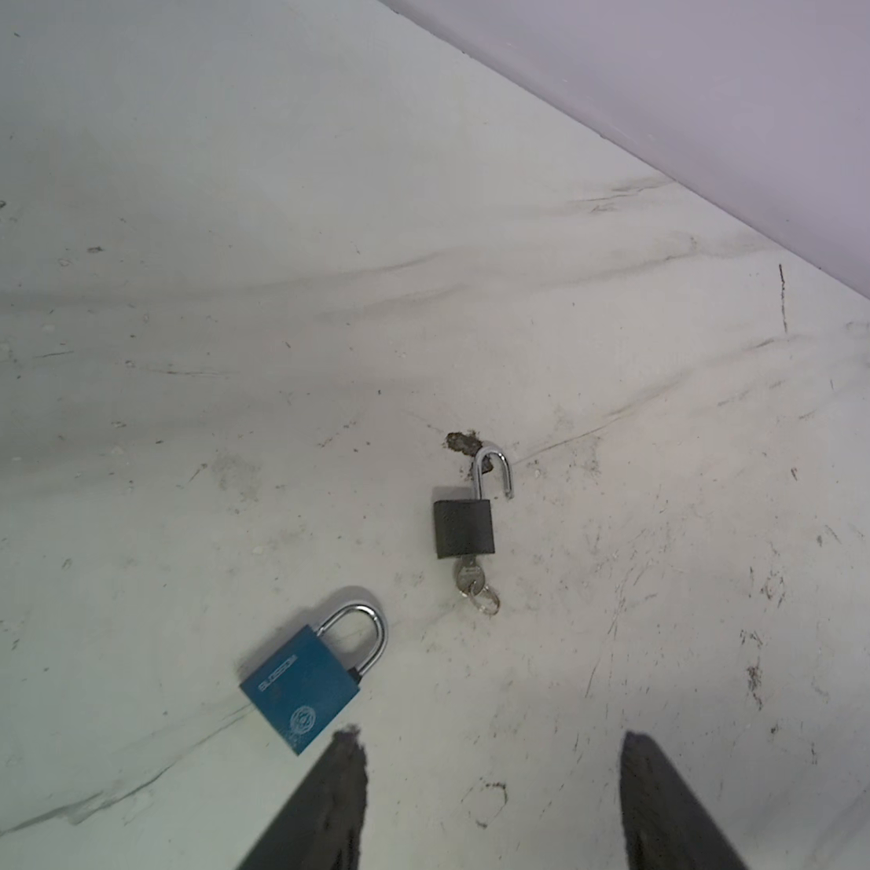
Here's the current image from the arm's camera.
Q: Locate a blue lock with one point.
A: (303, 689)
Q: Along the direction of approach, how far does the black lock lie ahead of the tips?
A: about 17.7 centimeters
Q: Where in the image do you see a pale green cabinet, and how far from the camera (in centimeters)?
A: not in the image
